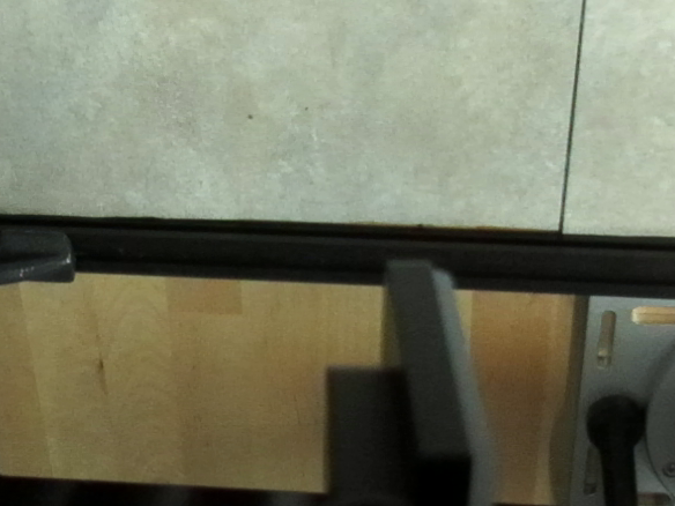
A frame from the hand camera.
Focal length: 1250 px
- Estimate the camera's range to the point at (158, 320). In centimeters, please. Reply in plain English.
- The range from the camera to the point at (158, 320) is 58.2 cm.
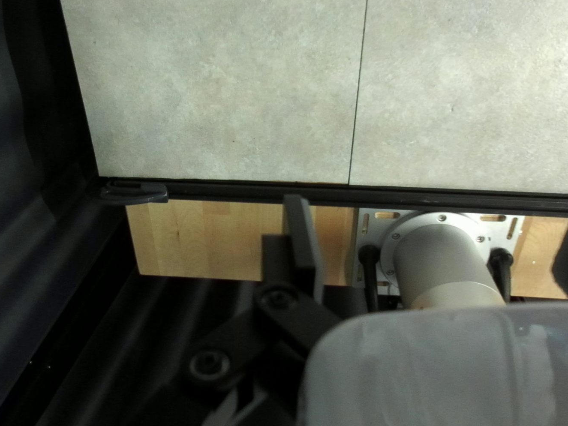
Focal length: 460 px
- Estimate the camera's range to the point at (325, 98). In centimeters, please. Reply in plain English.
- The range from the camera to the point at (325, 98) is 48.9 cm.
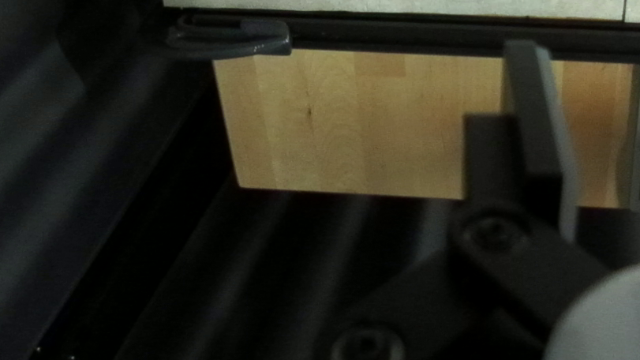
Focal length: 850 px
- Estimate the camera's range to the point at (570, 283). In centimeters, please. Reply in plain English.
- The range from the camera to the point at (570, 283) is 9.4 cm.
